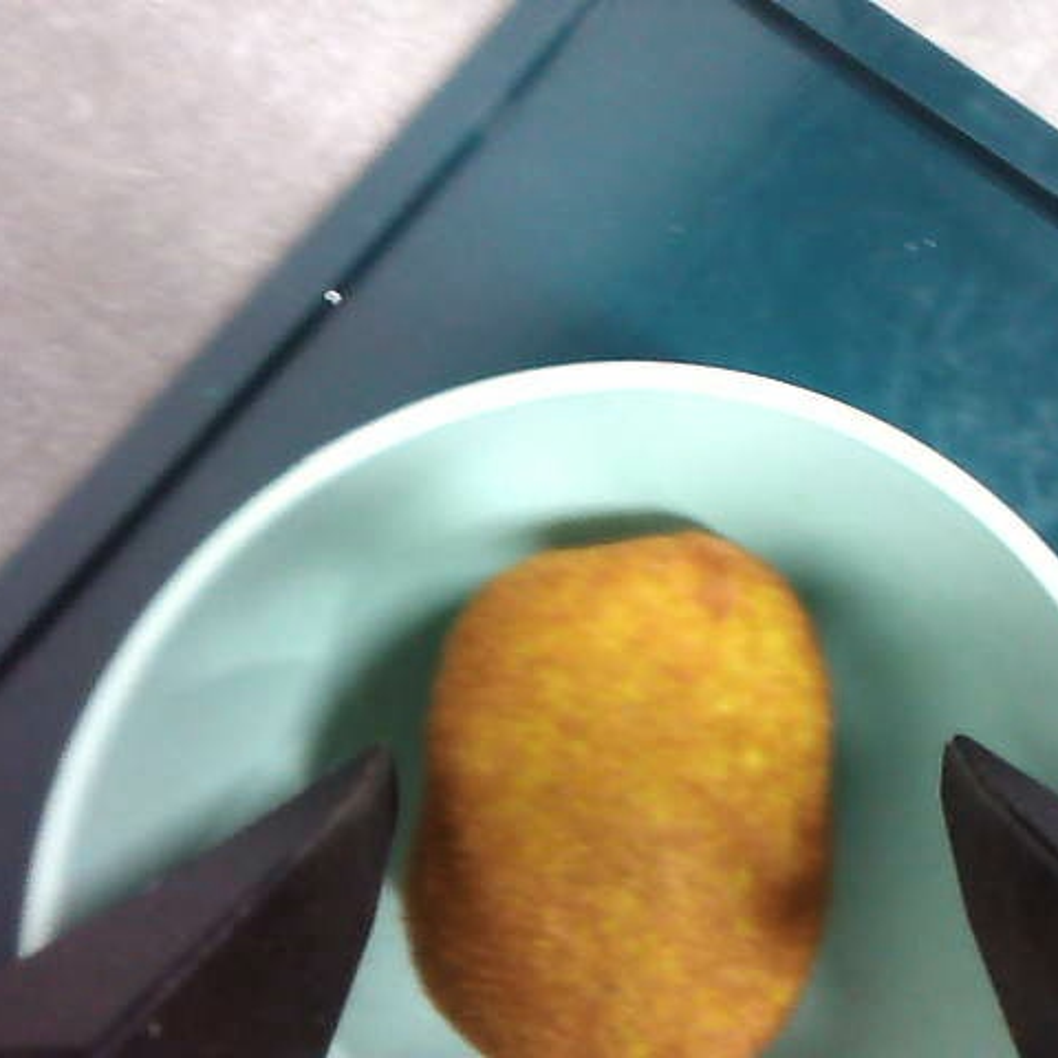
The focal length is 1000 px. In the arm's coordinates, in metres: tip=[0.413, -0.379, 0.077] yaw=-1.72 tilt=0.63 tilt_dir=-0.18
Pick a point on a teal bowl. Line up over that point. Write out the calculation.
Teal bowl: at (988, 640)
Where the gripper would land: (681, 770)
Offset right in the image ~ 0.037 m
Offset up in the image ~ 0.015 m
Image right, in the arm's axes = (cos(yaw), sin(yaw)) = (cos(-1.72), sin(-1.72)) = (-0.149, -0.989)
Image up, in the arm's axes = (-sin(yaw), cos(yaw)) = (0.989, -0.149)
Move = offset right * image right + offset up * image up = 0.037 * (-0.149, -0.989) + 0.015 * (0.989, -0.149) = (0.009, -0.039) m
New position = tip + move = (0.413, -0.379) + (0.009, -0.039) = (0.422, -0.418) m
Length of the move = sqrt(0.009**2 + (-0.039)**2) = 0.040 m
Lined up before the move (within 0.02 m)? 0.040 >= 0.02, so no
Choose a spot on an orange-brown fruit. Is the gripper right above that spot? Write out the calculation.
Orange-brown fruit: at (624, 796)
Where the gripper would land: (681, 770)
Offset right in the image ~ -0.007 m
Offset up in the image ~ -0.003 m
Image right, in the arm's axes = (cos(yaw), sin(yaw)) = (cos(-1.72), sin(-1.72)) = (-0.149, -0.989)
Image up, in the arm's axes = (-sin(yaw), cos(yaw)) = (0.989, -0.149)
Move = offset right * image right + offset up * image up = -0.007 * (-0.149, -0.989) + (-0.003) * (0.989, -0.149) = (-0.002, 0.007) m
New position = tip + move = (0.413, -0.379) + (-0.002, 0.007) = (0.411, -0.372) m
Length of the move = sqrt((-0.002)**2 + 0.007**2) = 0.007 m
Lined up (within 0.02 m)? 0.007 < 0.02, so yes
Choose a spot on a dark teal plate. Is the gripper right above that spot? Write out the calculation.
Dark teal plate: at (834, 245)
Where the gripper would land: (681, 770)
Offset right in the image ~ 0.029 m
Offset up in the image ~ 0.094 m
Image right, in the arm's axes = (cos(yaw), sin(yaw)) = (cos(-1.72), sin(-1.72)) = (-0.149, -0.989)
Image up, in the arm's axes = (-sin(yaw), cos(yaw)) = (0.989, -0.149)
Move = offset right * image right + offset up * image up = 0.029 * (-0.149, -0.989) + 0.094 * (0.989, -0.149) = (0.089, -0.043) m
New position = tip + move = (0.413, -0.379) + (0.089, -0.043) = (0.502, -0.422) m
Length of the move = sqrt(0.089**2 + (-0.043)**2) = 0.099 m
Lined up (within 0.02 m)? 0.099 >= 0.02, so no
